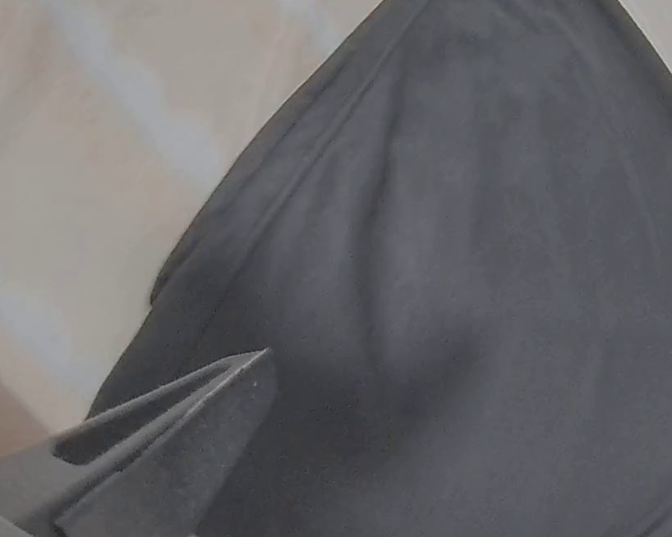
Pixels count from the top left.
Input: Can you tell how far point 109,306 is from the camera?
Output: roughly 135 millimeters
Input: From this vantage point, how far off is point 386,33?
Output: roughly 172 millimeters
Input: Length of the straight line joining point 275,300 and point 398,438?
Output: roughly 69 millimeters
Input: Less than 200 millimeters between the lens and point 155,59? Reply YES or NO.
Output: YES
Input: Can you estimate how far point 109,306 is from point 386,33?
Output: roughly 152 millimeters
Input: For this image, determine the depth of point 275,300.
Output: roughly 148 millimeters
Input: In this picture, how far from the camera is point 366,464?
Output: roughly 157 millimeters
